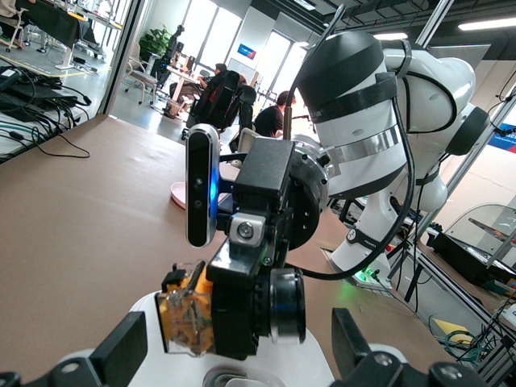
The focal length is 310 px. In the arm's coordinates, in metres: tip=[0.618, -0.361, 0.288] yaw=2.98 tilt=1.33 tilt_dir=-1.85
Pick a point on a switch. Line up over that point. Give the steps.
Switch: at (187, 318)
Spot straight below the gripper: (221, 350)
Gap right in the image ~ -0.024 m
Gap up in the image ~ 0.008 m
Image right, in the arm's axes = (cos(yaw), sin(yaw)) = (cos(2.98), sin(2.98)) = (-0.987, 0.161)
Image up, in the arm's axes = (-sin(yaw), cos(yaw)) = (-0.161, -0.987)
Move = gap right * image right + gap up * image up = -0.024 * (-0.987, 0.161) + 0.008 * (-0.161, -0.987) = (0.022, -0.012) m
New position = tip + move = (0.618, -0.361) + (0.022, -0.012) = (0.640, -0.373) m
Length of the move = sqrt(0.022**2 + (-0.012)**2) = 0.025 m
Already lined up (within 0.02 m)? 0.025 >= 0.02, so no
